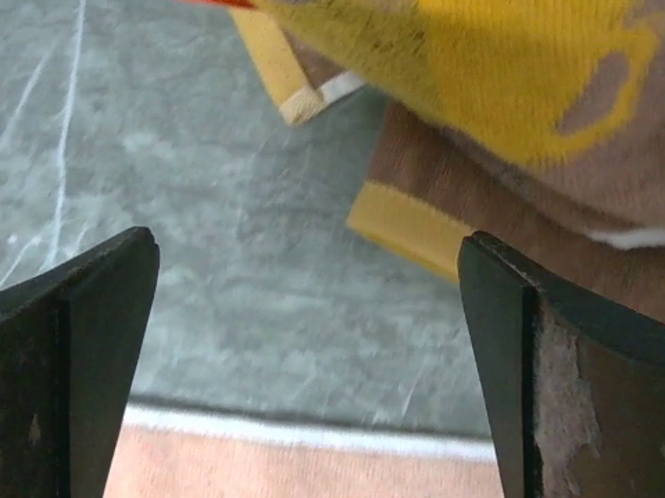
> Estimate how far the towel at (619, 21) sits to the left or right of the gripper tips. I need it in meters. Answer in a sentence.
The left/right displacement of the towel at (619, 21) relative to the tool tip is 0.061m to the right.
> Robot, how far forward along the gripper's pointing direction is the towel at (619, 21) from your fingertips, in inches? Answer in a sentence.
The fingertips would come level with the towel at (619, 21) after a forward move of 0.5in.
